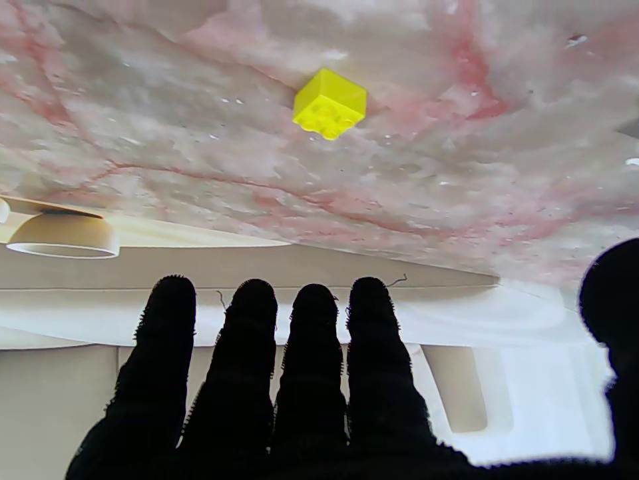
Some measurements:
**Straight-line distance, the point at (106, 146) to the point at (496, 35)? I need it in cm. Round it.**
about 31 centimeters

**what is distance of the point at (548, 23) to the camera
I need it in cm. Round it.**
about 17 centimeters

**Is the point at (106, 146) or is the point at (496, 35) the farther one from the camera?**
the point at (106, 146)

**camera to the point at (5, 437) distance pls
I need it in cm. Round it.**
about 38 centimeters

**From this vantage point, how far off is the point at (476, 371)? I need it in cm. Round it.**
about 60 centimeters

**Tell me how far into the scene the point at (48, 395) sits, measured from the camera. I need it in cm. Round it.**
about 40 centimeters

